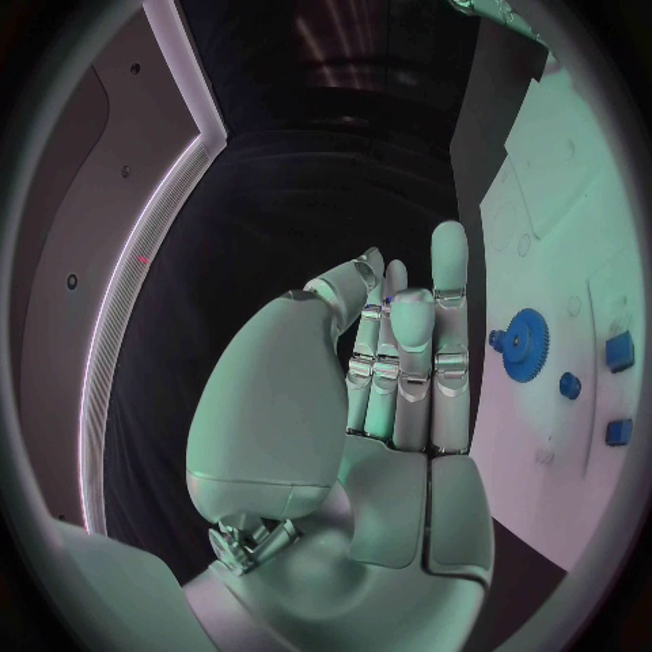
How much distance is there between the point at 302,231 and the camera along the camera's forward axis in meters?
0.704

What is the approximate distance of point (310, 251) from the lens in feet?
2.218

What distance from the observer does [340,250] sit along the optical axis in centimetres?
65.9

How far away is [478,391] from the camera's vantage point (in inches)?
7.58

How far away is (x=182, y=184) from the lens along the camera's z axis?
945 mm

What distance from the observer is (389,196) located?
0.683 metres

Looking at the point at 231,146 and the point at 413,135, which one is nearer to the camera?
the point at 413,135

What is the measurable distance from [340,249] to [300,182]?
37.6 cm

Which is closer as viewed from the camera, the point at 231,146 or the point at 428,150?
the point at 428,150

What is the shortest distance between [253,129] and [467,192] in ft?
4.479

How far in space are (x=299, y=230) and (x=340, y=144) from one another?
0.488 m

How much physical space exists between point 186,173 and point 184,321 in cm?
96.8

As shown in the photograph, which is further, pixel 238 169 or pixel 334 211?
pixel 238 169

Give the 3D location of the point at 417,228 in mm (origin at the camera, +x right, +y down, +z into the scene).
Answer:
(348, -308, 639)

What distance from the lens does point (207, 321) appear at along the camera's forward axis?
69.4 centimetres

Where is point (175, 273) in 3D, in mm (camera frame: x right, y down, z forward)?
(-856, -239, 814)

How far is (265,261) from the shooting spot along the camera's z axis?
70.3 centimetres

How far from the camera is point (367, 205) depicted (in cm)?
68.6

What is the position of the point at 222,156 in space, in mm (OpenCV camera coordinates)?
(-783, -1002, 1008)

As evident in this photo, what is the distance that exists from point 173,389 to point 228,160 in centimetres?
118.2

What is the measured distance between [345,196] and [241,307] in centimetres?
56.6
